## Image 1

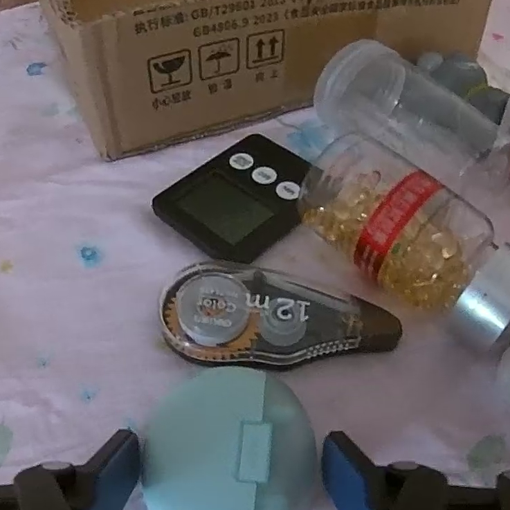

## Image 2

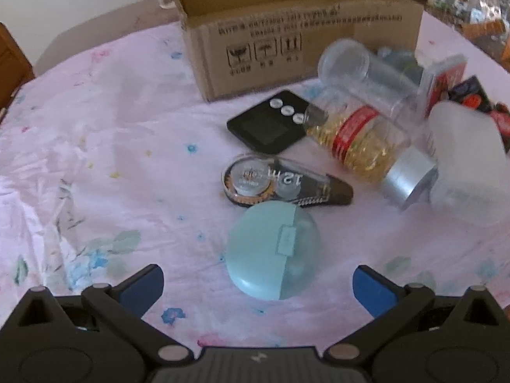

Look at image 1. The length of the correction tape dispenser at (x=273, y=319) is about 3.4 in.
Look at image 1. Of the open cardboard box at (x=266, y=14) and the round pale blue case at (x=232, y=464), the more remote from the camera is the open cardboard box.
